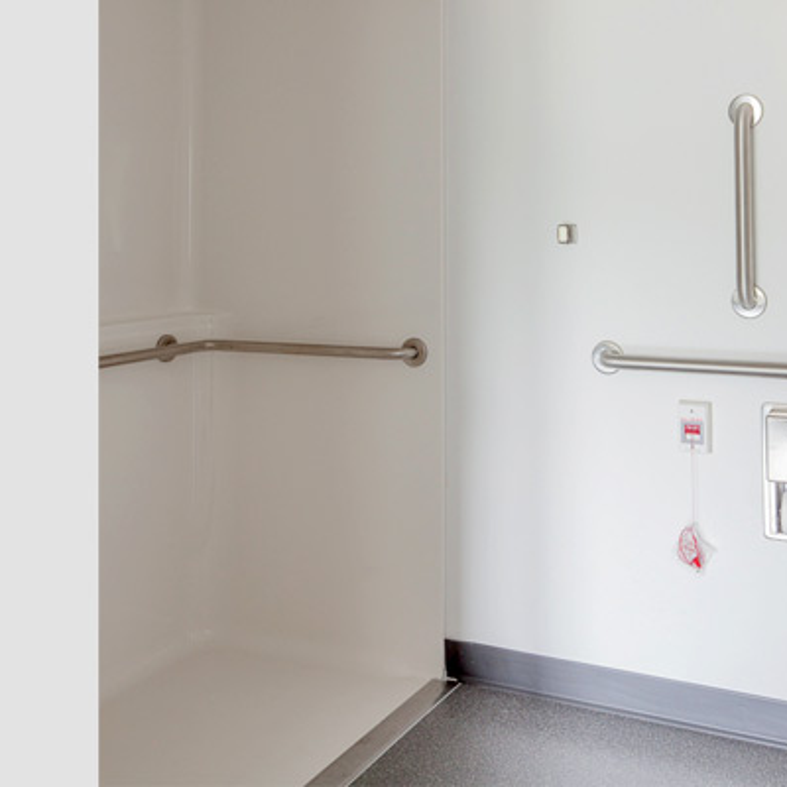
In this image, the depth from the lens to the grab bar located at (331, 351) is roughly twelve feet.
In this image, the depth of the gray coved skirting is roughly eleven feet.
